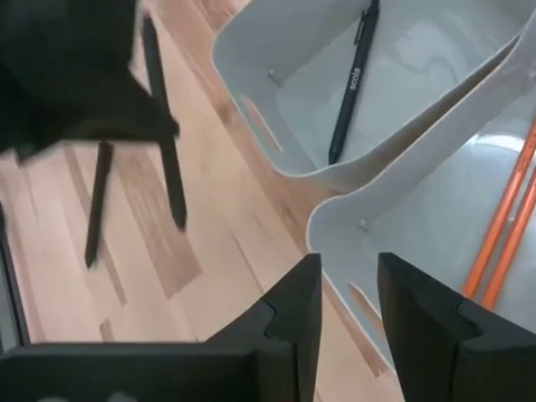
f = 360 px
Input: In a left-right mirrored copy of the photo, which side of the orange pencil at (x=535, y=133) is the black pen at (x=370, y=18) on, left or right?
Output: right
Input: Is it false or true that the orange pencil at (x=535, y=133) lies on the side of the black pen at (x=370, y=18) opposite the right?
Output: false
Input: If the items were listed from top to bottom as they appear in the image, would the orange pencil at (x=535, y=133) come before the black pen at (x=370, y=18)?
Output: no
